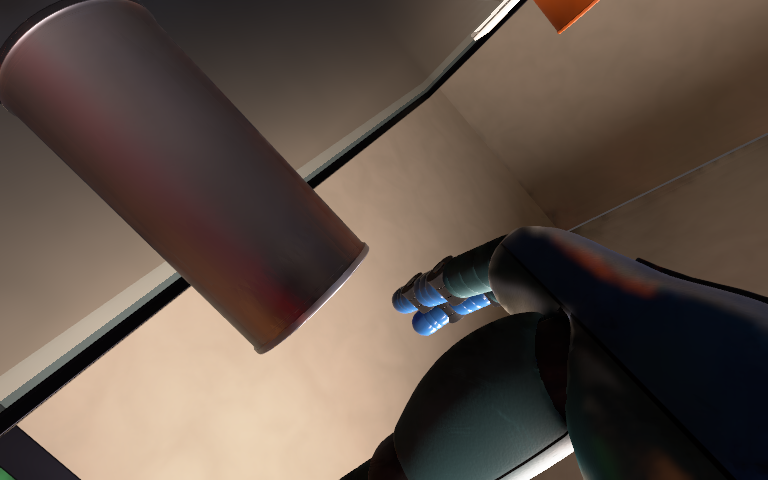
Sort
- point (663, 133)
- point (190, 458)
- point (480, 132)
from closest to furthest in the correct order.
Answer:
1. point (190, 458)
2. point (663, 133)
3. point (480, 132)

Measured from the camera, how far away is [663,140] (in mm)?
4242

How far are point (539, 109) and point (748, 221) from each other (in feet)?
7.39

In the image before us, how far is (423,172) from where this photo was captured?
3952 mm

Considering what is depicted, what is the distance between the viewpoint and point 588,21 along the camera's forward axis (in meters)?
3.98

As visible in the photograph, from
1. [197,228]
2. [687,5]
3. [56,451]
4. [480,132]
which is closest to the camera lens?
[197,228]

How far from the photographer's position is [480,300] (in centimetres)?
19.0

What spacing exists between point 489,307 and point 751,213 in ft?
7.02

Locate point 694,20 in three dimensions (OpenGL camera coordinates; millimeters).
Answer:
(2776, 1963, -3637)

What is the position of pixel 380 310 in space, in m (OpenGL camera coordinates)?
(-0.025, -0.498, -2.874)

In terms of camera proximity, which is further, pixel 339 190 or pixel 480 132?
pixel 480 132

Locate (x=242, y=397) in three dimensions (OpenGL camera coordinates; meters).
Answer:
(-0.722, -0.803, -2.075)

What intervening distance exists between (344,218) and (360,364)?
107.0 cm

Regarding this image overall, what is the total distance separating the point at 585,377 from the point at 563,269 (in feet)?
0.10

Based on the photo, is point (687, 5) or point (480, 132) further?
point (480, 132)

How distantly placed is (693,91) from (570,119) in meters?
1.09

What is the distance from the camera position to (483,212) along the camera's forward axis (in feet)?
14.14

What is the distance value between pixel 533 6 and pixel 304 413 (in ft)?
14.04

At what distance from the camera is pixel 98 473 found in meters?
1.63

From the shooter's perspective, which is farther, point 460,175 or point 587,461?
point 460,175

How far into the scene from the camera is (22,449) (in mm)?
1061

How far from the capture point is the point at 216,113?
5.78 inches

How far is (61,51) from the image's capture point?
0.13 metres
